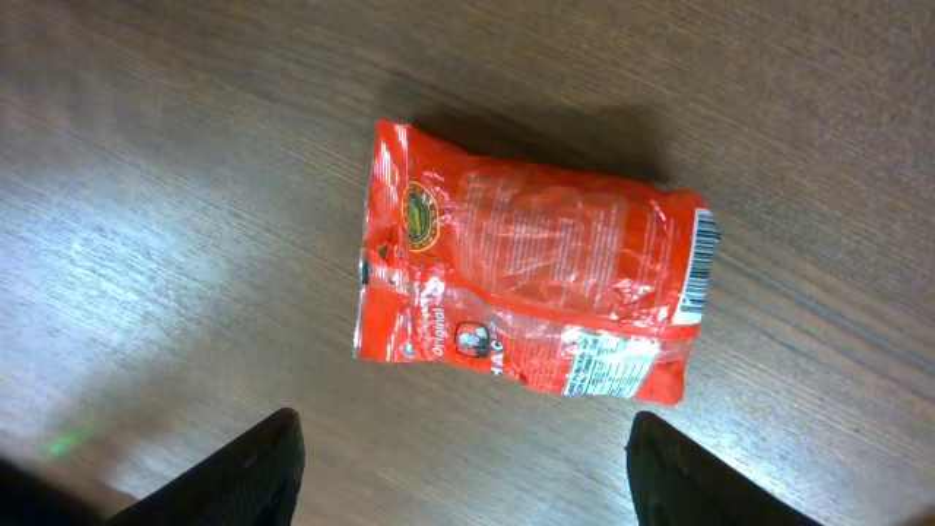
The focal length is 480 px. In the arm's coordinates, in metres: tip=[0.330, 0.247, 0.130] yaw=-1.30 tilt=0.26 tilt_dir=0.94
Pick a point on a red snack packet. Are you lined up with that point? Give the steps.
Red snack packet: at (536, 263)
Where the gripper would land: (502, 300)
Error right in the picture: about 0.012 m
Error up in the picture: about 0.015 m
Picture right, in the arm's axes = (cos(yaw), sin(yaw)) = (cos(-1.30), sin(-1.30)) = (0.267, -0.964)
Picture up, in the arm's axes = (-sin(yaw), cos(yaw)) = (0.964, 0.267)
Move = error right * picture right + error up * picture up = 0.012 * (0.267, -0.964) + 0.015 * (0.964, 0.267) = (0.018, -0.008) m
Goal = tip + move = (0.330, 0.247) + (0.018, -0.008) = (0.348, 0.239) m
Distance to move = sqrt(0.018^2 + (-0.008)^2) = 0.01970 m
Lined up (within 0.02 m)? 0.01970 < 0.02, so yes
